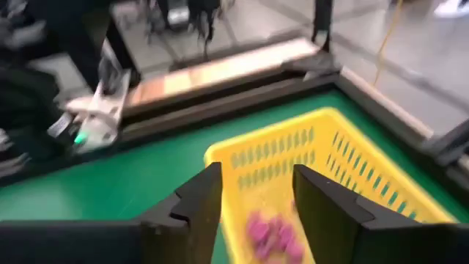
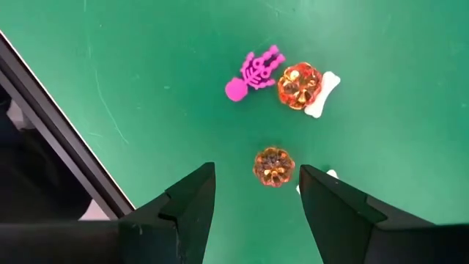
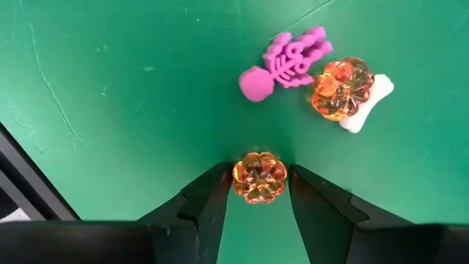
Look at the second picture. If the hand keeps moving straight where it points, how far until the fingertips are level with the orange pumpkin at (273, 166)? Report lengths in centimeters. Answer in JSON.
{"value_cm": 1.1}
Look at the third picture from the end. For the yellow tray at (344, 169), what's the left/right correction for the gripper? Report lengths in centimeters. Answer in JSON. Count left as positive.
{"left_cm": -7.3}
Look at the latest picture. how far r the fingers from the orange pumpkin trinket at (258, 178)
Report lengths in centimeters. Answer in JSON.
{"value_cm": 1.7}
